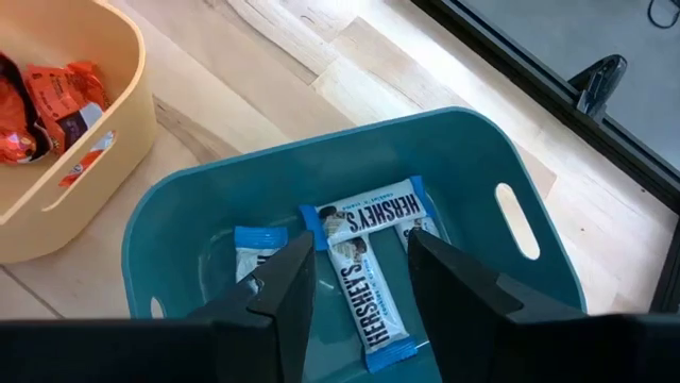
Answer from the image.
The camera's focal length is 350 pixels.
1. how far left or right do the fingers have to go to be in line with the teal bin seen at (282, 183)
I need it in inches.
Around 1.7 in left.
